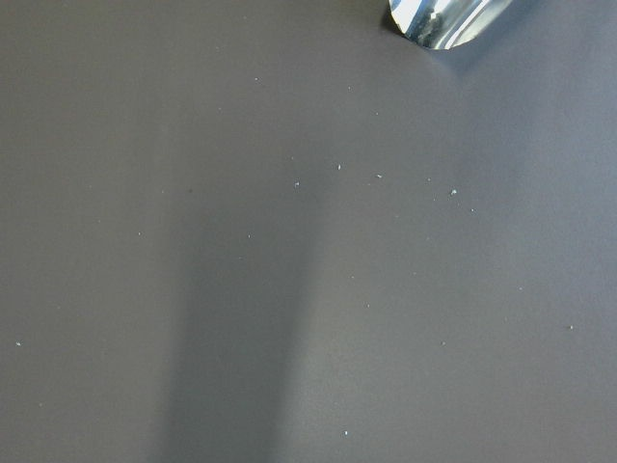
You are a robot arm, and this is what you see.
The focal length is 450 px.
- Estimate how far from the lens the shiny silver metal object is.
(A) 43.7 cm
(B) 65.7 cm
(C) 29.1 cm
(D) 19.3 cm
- C
